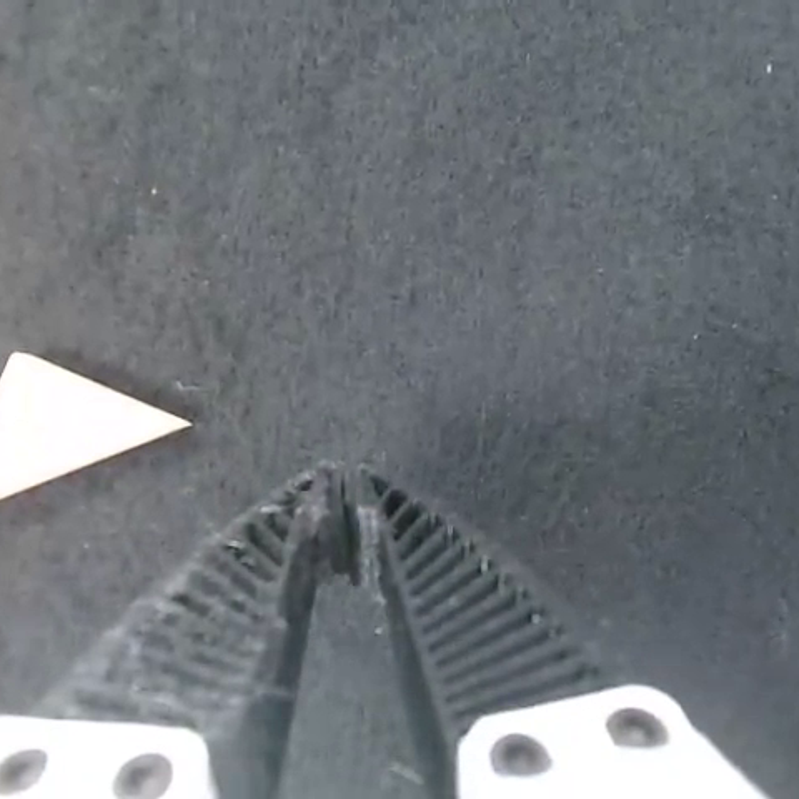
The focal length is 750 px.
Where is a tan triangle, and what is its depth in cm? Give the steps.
Position in the image: (54, 423)
Endpoints: (18, 353), (64, 473)
Size in the image = sqrt((64 - 18)**2 + (473 - 353)**2) = 129 px
Actual size ~ 2.5 cm
Distance = focal length * actual size / size in the image = 750 * 2.5 / 129 = 14.5 cm
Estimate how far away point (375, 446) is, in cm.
16.1
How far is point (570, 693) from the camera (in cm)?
8.4
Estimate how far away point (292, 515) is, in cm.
11.5
